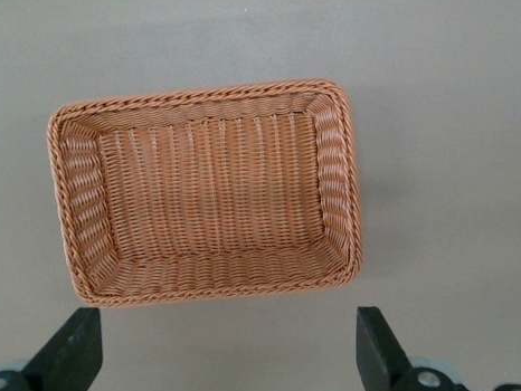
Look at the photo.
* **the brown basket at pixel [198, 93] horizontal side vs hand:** left
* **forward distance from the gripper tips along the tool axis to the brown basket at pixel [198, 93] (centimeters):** 32.8
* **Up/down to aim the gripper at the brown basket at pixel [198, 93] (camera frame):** up
